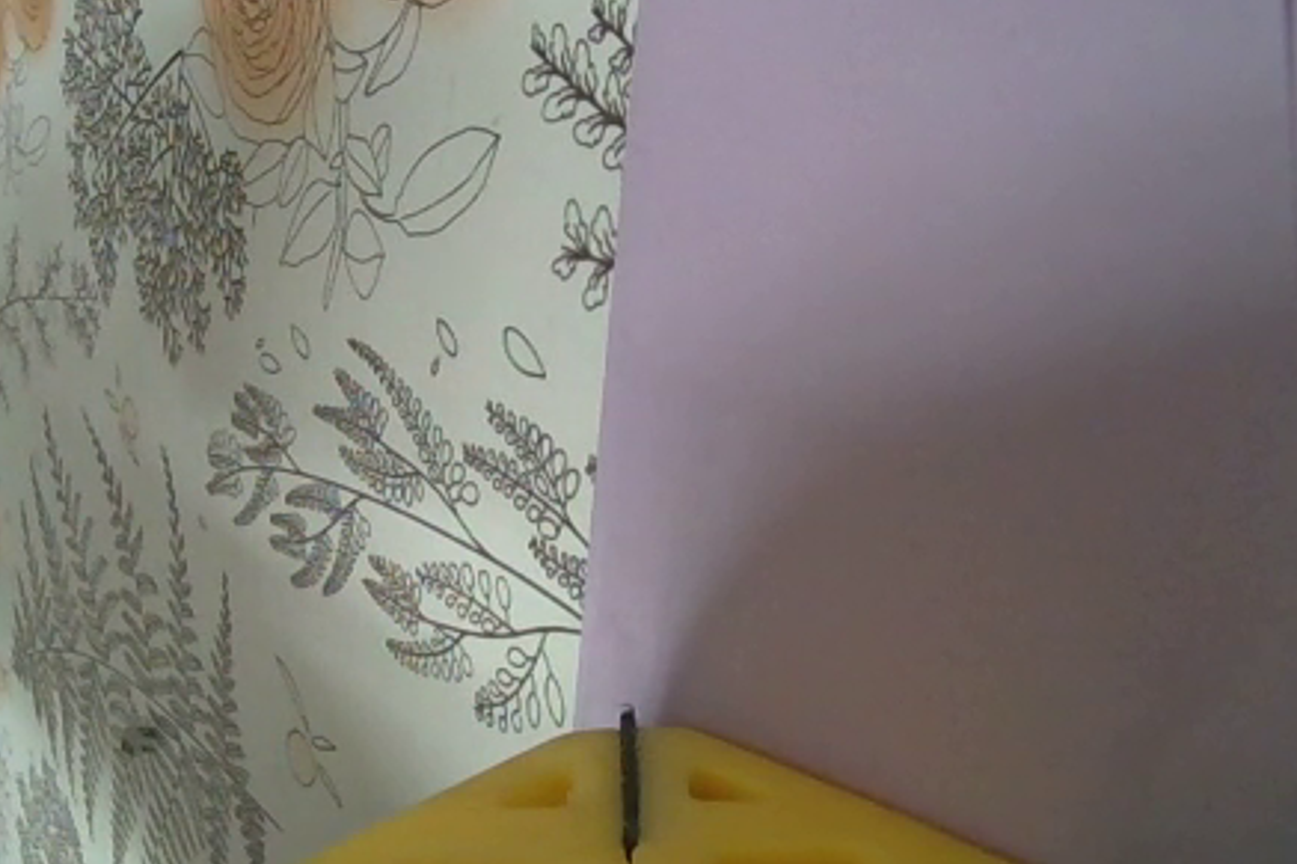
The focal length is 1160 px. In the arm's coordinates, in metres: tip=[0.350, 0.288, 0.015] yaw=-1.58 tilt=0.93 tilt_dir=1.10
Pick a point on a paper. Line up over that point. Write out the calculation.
Paper: at (998, 378)
Spot straight below the gripper: (681, 768)
Gap right in the picture ≈ 0.031 m
Gap up in the picture ≈ 0.034 m
Picture right, in the arm's axes = (cos(yaw), sin(yaw)) = (cos(-1.58), sin(-1.58)) = (-0.009, -1.000)
Picture up, in the arm's axes = (-sin(yaw), cos(yaw)) = (1.000, -0.009)
Move = gap right × picture right + gap up × picture up = 0.031 × (-0.009, -1.000) + 0.034 × (1.000, -0.009) = (0.034, -0.031) m
Target = tip + move = (0.350, 0.288) + (0.034, -0.031) = (0.384, 0.257) m
Length of the move = √(0.034² + (-0.031)²) = 0.046 m
Lined up already (within 0.02 m)? 0.046 ≥ 0.02, so no
